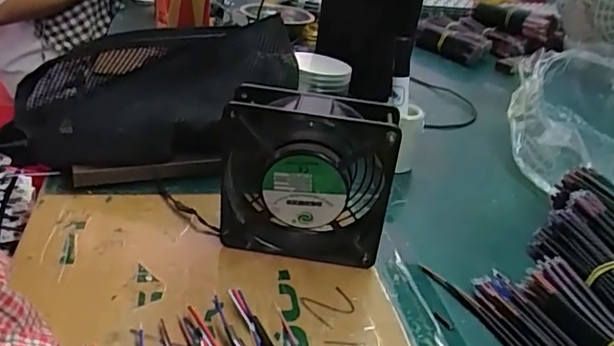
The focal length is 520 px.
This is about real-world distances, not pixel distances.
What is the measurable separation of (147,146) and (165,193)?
0.146 feet

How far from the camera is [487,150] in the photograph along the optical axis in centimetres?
66.2

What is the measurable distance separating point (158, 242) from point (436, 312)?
212 millimetres

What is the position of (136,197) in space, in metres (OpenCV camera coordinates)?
(-0.147, 0.021, 0.451)

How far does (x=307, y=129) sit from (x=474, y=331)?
179 millimetres

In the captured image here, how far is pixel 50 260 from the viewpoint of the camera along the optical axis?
1.215 ft

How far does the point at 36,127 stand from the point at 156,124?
126 mm

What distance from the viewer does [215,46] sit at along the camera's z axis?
0.52 metres

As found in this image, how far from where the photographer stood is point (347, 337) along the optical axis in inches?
13.32

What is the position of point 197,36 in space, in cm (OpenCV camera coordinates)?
(-10.8, -13.4, 51.3)

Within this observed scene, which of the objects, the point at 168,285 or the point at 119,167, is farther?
the point at 119,167

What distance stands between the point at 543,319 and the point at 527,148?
0.770ft

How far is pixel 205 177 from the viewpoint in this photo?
19.18 inches

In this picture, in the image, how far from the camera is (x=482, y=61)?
85.0 centimetres

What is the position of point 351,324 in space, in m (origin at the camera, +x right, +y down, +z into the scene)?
(0.030, 0.101, 0.348)

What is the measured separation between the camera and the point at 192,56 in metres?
0.53

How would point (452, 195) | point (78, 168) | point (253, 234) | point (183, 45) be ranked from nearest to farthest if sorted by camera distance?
point (253, 234)
point (78, 168)
point (183, 45)
point (452, 195)

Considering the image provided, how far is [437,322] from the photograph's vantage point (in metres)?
0.36

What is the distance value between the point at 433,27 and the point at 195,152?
64.4 cm

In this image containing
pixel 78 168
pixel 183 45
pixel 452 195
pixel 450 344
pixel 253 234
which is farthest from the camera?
pixel 452 195

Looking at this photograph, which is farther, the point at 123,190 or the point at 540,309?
the point at 123,190

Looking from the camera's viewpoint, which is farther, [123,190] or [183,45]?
[183,45]

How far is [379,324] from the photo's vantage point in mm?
352
